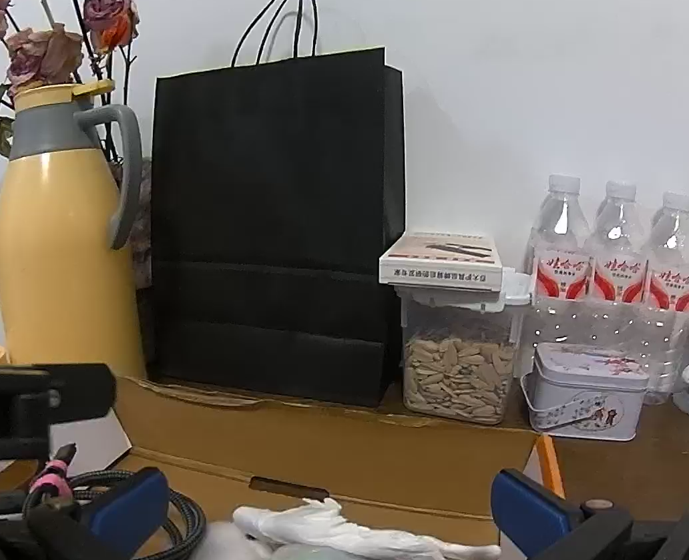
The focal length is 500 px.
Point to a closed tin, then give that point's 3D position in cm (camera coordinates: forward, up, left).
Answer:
[588, 401], at (38.6, -9.9, -21.4)

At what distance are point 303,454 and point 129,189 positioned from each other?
0.839ft

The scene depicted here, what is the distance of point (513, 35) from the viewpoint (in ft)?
1.53

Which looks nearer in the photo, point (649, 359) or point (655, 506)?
point (655, 506)

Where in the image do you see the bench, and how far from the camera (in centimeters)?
(647,472), 33.5 centimeters

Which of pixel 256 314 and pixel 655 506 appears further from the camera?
pixel 256 314

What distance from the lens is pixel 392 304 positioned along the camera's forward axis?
452 mm

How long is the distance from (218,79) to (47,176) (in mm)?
191

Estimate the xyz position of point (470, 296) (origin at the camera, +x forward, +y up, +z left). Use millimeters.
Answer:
(390, -11, -101)

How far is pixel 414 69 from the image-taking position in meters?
0.51

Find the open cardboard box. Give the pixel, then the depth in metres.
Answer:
(331, 454), 0.307 metres

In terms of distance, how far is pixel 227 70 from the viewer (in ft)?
1.49

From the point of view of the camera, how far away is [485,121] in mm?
497

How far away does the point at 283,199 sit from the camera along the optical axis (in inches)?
17.95

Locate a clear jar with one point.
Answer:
(454, 368)

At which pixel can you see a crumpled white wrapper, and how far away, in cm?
(364, 531), 16.1 cm

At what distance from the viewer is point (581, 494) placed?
31.6cm

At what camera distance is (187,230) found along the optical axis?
0.49 m

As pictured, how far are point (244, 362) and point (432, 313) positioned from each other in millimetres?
199

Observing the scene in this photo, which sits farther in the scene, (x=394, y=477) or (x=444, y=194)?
(x=444, y=194)

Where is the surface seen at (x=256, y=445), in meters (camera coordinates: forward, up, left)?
(0.323, -0.112, 0.061)

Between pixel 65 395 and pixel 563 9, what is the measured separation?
560 mm
